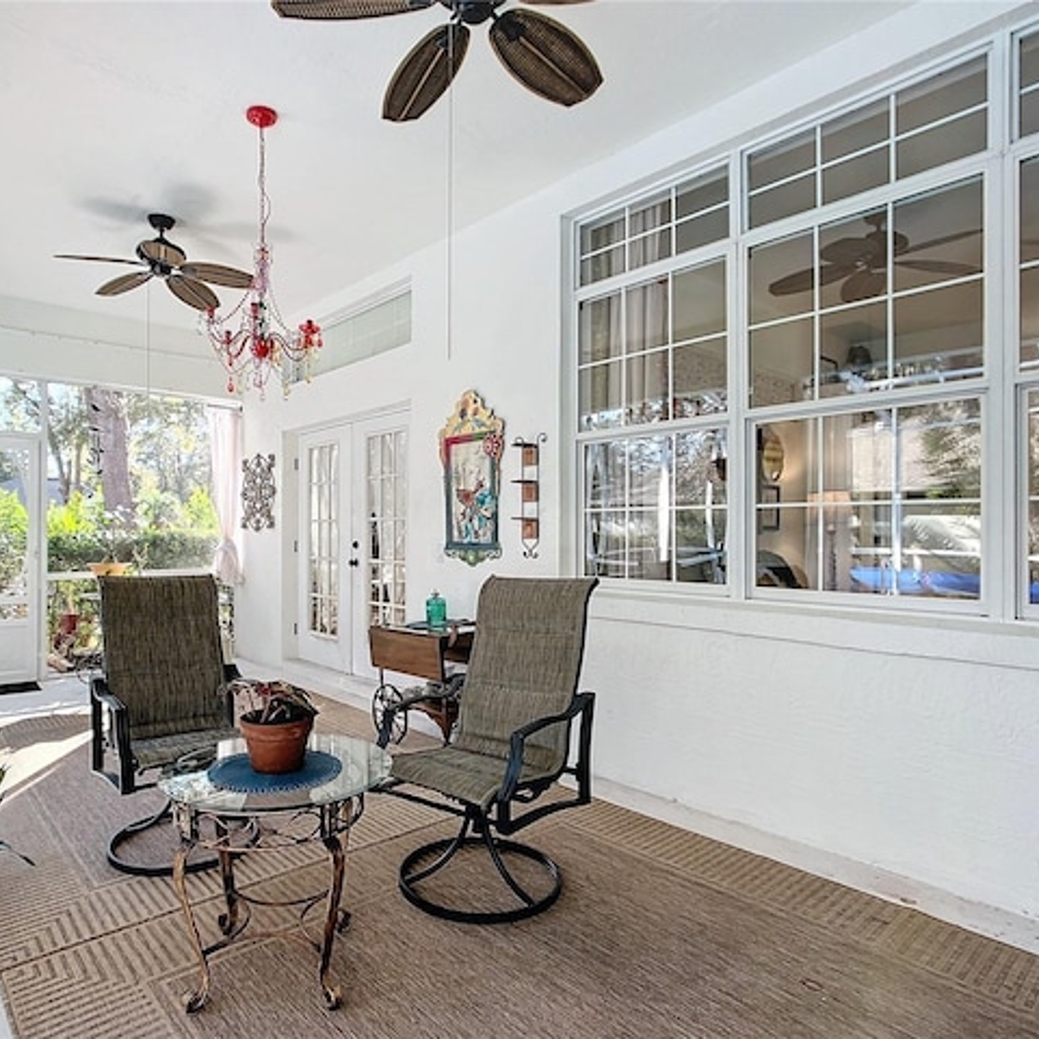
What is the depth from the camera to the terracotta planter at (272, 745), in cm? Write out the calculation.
Edge pixels: (238, 726), (313, 726)
True size across the line of sight ≈ 22.3 cm
Size in pixels = 313 − 238 = 75 px
Focal length ≈ 730 px
Distance = focal length × true size / size in pixels = 730 × 22.3 / 75 = 217.1 cm
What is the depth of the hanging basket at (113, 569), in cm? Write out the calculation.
Edge pixels: (90, 570), (132, 567)
True size across the line of sight ≈ 35.3 cm
Size in pixels = √((132 − 90)² + (570 − 567)²) = 42 px
Distance = focal length × true size / size in pixels = 730 × 35.3 / 42 = 613.5 cm
